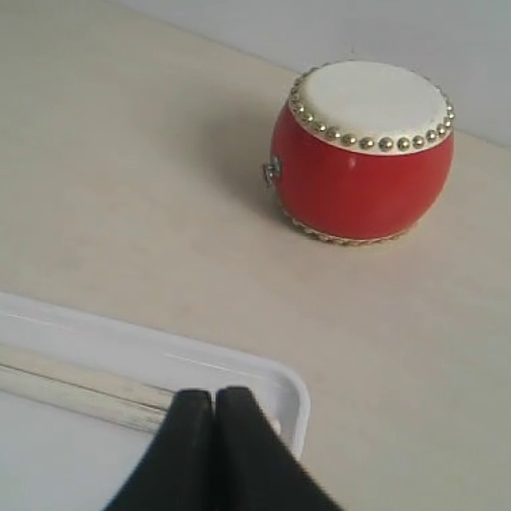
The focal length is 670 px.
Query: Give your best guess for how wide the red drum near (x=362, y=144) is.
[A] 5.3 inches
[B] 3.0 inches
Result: [A] 5.3 inches
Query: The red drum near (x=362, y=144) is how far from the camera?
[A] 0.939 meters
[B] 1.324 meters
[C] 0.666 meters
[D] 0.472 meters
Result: [D] 0.472 meters
